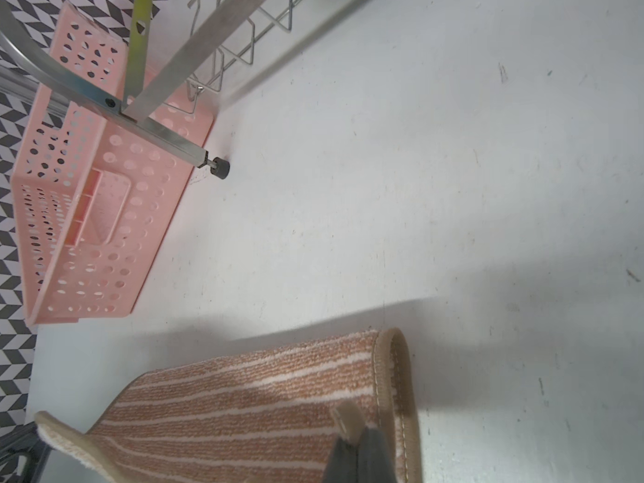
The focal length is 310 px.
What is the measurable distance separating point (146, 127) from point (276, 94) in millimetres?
101

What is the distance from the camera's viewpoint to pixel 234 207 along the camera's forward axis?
25.3 cm

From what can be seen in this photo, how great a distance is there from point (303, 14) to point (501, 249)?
21.8cm

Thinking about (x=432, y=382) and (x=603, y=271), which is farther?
(x=432, y=382)

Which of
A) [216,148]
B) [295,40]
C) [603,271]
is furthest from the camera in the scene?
[216,148]

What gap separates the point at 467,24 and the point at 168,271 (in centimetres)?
28.9

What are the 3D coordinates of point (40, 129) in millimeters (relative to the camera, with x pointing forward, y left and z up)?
(489, 433, 158)

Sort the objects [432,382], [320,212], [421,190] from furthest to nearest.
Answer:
[320,212], [421,190], [432,382]

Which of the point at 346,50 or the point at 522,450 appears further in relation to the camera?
the point at 346,50

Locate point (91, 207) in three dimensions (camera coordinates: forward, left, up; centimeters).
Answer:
(28.2, 20.7, 2.8)

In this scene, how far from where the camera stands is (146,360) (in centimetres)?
29.3

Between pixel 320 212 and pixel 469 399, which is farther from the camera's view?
pixel 320 212

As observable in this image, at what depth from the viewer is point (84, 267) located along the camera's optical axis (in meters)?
0.300

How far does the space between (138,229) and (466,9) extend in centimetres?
31.9

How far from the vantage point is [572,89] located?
13.3 centimetres

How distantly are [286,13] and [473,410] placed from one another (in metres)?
0.284

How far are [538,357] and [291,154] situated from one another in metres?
0.180

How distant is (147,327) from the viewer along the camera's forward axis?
0.992 feet

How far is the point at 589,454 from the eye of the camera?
106 mm

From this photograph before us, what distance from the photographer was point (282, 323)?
7.88 inches

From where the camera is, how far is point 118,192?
0.959 ft

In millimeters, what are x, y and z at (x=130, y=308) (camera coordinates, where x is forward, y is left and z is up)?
(330, 205, -68)

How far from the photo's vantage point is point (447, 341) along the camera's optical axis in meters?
0.141
